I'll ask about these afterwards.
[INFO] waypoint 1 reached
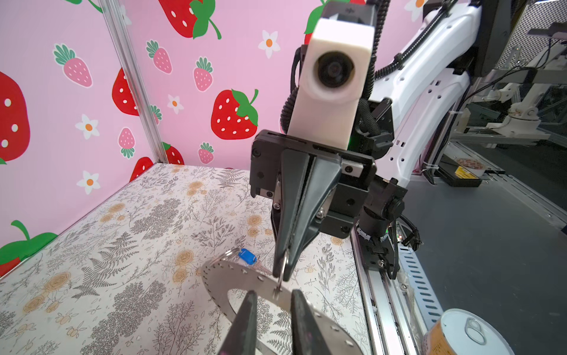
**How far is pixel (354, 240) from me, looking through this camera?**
Pixel (354, 240) sits about 472 mm away.

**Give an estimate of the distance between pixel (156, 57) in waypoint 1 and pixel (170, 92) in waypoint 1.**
Straight line: 101 mm.

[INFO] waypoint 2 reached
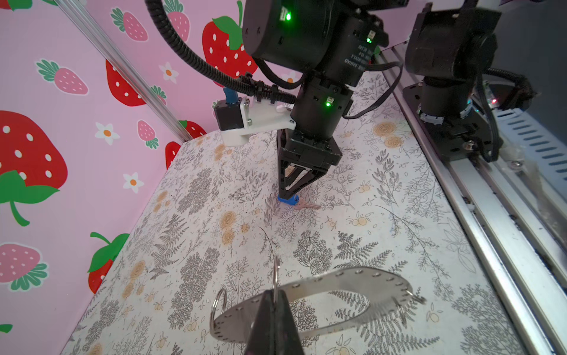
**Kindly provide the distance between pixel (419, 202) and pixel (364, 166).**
Best guess: 102 mm.

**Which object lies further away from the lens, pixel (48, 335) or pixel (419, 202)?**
The more distant is pixel (48, 335).

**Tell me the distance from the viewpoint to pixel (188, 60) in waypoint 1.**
Estimated at 642 mm.

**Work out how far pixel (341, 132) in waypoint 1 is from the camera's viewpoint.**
Its depth is about 155 mm.

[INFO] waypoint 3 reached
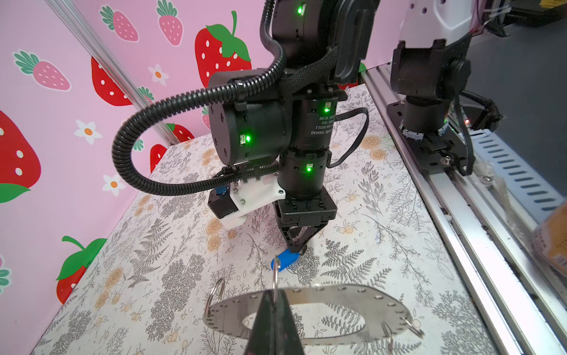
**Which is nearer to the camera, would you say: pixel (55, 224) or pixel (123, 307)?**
Pixel (123, 307).

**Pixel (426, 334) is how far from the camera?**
Roughly 205 mm from the viewpoint.

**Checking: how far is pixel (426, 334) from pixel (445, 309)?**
Approximately 32 mm.

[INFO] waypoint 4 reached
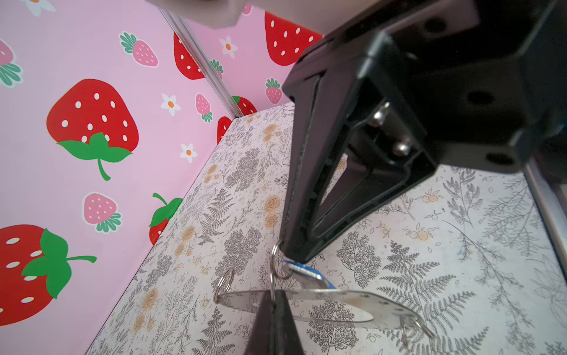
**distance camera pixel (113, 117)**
Close to 500 mm.

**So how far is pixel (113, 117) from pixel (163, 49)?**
Just about 268 mm.

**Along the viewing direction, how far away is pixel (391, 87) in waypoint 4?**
It's about 74 mm away.

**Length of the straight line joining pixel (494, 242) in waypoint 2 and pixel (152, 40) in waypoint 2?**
About 851 mm.

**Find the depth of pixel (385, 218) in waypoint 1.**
It's about 423 mm away.

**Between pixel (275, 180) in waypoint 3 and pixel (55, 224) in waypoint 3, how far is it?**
About 568 mm apart.

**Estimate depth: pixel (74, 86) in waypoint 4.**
440 mm.

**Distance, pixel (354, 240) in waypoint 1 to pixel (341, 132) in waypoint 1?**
I get 381 mm.

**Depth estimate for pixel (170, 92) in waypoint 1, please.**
The camera is 702 mm from pixel (170, 92) in waypoint 1.

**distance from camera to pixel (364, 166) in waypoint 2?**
It's roughly 360 mm from the lens.

